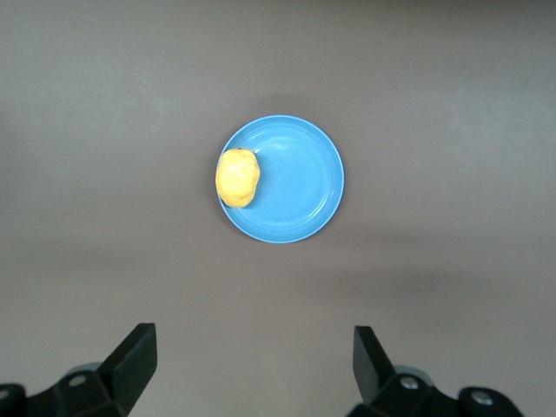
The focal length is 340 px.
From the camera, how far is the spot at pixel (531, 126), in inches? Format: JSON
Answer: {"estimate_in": 20.6}
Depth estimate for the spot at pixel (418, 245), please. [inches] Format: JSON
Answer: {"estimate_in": 21.7}
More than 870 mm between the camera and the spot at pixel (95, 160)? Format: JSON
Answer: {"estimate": false}
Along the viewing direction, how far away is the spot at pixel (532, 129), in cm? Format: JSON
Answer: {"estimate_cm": 52.4}
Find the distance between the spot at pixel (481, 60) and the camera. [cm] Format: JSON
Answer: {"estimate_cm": 50.9}
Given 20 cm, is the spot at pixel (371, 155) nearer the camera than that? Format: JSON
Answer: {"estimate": false}
